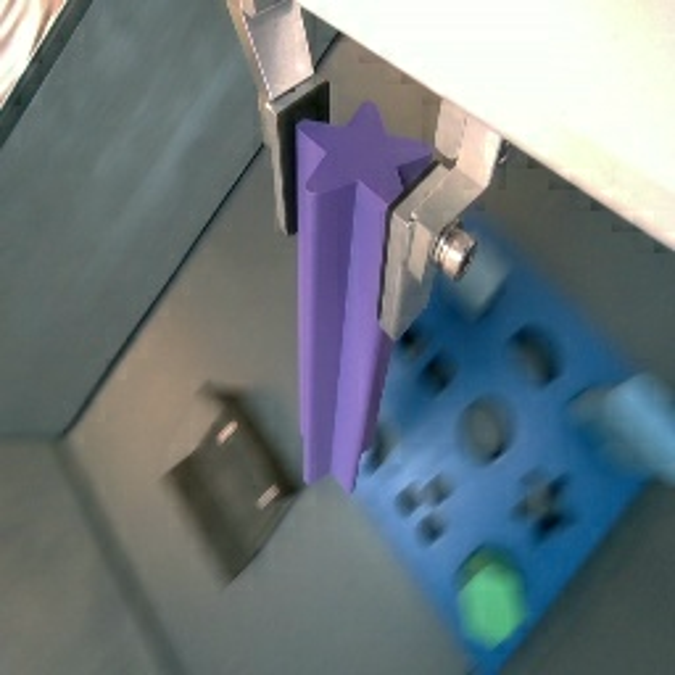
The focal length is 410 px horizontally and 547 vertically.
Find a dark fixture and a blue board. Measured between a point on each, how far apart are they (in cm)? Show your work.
Dark fixture: pixel (233, 475), depth ≈ 47.7 cm
Blue board: pixel (526, 436), depth ≈ 35.8 cm
Offset across the image ≈ 28.9 cm
Depth offset = 47.7 - 35.8 = 11.9 cm
Distance = sqrt(offset across the image^2 + depth offset^2) = sqrt(28.9^2 + 11.9^2) = 31.3 cm
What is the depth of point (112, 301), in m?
0.525
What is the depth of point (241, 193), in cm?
52.7
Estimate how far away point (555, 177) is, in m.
0.423
